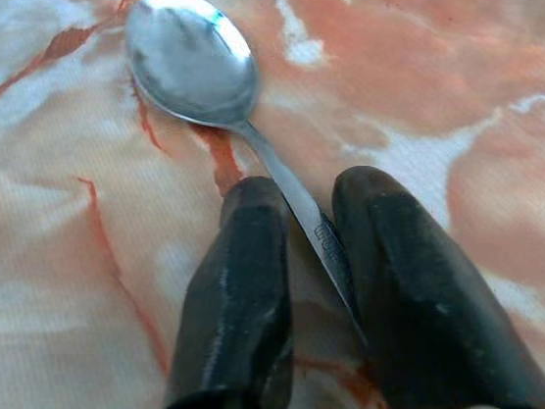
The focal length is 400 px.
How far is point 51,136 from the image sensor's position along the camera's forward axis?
135 millimetres

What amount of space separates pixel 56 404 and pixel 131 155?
7.3 centimetres

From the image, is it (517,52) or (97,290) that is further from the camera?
(517,52)

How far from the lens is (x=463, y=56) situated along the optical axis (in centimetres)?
15.3

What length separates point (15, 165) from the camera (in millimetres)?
129

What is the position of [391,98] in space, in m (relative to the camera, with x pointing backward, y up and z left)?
(-0.139, 0.037, -0.042)

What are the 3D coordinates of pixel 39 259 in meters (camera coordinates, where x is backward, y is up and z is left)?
(-0.106, -0.015, 0.062)

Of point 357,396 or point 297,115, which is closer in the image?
point 357,396

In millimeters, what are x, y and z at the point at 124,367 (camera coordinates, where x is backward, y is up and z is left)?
(-91, -37, 34)

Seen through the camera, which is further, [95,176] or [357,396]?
[95,176]

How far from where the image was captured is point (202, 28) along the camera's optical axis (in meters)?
0.151

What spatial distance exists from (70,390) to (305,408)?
0.052m

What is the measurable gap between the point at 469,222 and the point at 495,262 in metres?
0.013

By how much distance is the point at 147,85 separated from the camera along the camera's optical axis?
0.474ft

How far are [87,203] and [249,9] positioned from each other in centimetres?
11.0

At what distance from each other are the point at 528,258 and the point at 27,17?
214 mm

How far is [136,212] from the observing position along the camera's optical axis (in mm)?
114

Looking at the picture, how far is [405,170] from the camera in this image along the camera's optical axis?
120mm

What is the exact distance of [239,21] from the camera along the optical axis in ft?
0.550

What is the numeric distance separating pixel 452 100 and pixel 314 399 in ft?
0.356

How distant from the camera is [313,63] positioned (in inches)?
5.98
